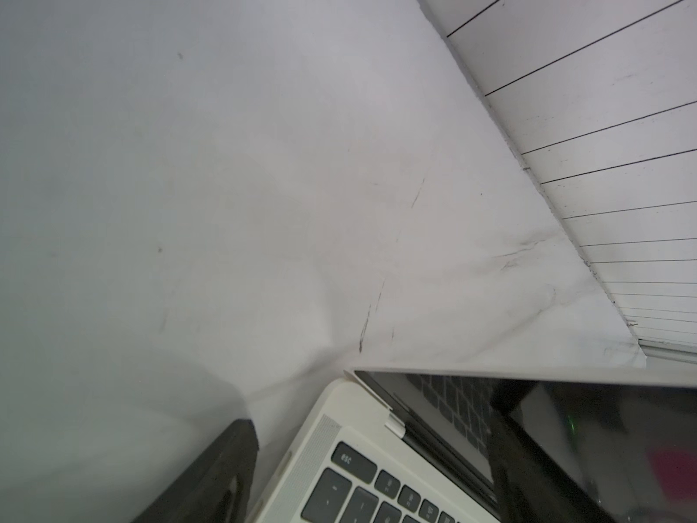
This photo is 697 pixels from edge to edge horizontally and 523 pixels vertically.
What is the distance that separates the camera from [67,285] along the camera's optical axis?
7.2 cm

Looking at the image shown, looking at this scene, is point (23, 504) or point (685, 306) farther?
point (685, 306)

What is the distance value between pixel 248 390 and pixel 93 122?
8.2 cm

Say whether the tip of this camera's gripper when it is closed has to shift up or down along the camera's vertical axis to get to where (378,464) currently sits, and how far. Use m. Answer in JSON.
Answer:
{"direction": "down", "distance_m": 0.031}

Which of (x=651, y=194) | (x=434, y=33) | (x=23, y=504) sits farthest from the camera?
(x=651, y=194)

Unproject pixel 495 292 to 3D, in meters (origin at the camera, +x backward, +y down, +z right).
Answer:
(-0.208, 0.021, 0.106)

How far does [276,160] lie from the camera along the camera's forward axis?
0.105 m

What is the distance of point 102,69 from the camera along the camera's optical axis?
0.077 m

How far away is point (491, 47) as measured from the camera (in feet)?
0.586

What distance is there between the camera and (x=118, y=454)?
0.077 m

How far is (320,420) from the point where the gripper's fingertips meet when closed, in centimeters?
1.9

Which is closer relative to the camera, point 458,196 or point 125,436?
point 125,436

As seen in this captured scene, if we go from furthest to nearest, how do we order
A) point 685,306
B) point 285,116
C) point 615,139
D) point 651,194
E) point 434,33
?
point 685,306, point 651,194, point 615,139, point 434,33, point 285,116

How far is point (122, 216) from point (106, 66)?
0.119 feet

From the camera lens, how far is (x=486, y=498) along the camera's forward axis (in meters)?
0.172

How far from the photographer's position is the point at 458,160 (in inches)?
7.08

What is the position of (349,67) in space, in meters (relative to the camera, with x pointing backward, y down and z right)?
(-0.126, -0.078, 0.001)

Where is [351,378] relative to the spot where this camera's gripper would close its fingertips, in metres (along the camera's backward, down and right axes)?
(-0.024, -0.006, -0.001)

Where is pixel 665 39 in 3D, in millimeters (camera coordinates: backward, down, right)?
(-150, -110, 166)

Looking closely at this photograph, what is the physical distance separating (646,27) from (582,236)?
209mm

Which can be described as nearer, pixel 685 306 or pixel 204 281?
pixel 204 281

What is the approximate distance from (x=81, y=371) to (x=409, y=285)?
4.86 inches

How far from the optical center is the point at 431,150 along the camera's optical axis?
0.531 feet

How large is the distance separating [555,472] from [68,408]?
0.116 meters

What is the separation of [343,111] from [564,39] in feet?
0.485

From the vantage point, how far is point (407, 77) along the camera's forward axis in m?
0.150

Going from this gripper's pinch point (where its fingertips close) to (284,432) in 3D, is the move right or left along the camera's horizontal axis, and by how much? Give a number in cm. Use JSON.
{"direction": "left", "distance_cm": 2.5}
